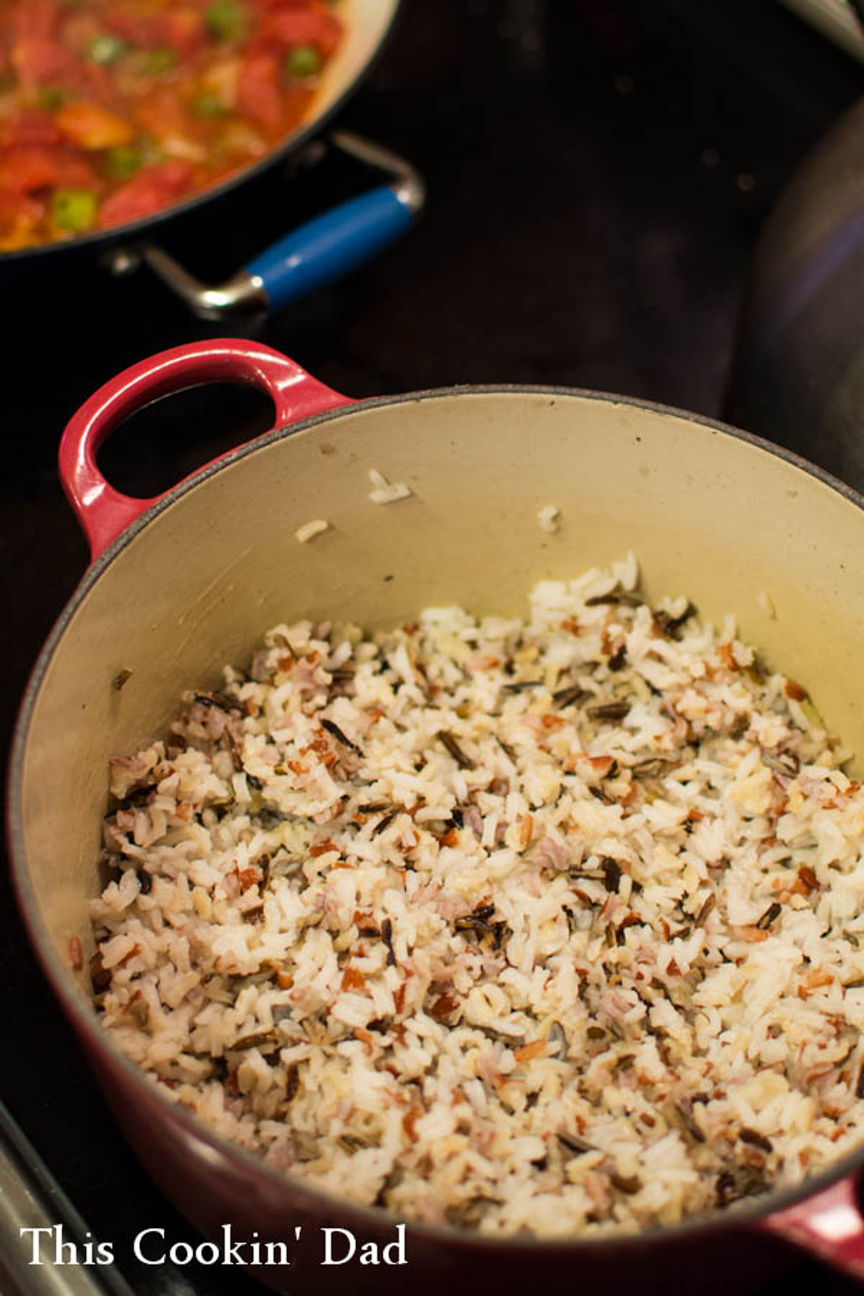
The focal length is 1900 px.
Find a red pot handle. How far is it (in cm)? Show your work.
Pixel: (163, 382)
Edge pixels: (62, 480), (284, 356)
Span in the image = √((284 − 62)² + (480 − 356)²) = 254 px
Physical span ≈ 8.0 cm
Depth = focal length × physical span ÷ span in the image = 1900 × 8.0 ÷ 254 = 59.8 cm
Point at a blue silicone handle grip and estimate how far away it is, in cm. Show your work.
Pixel: (330, 245)
Edge pixels: (264, 284), (405, 203)
Span in the image = √((405 − 264)² + (284 − 203)²) = 163 px
Physical span ≈ 6.3 cm
Depth = focal length × physical span ÷ span in the image = 1900 × 6.3 ÷ 163 = 73.4 cm
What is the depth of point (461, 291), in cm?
83.2
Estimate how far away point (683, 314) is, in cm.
82.8
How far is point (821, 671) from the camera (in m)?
0.649
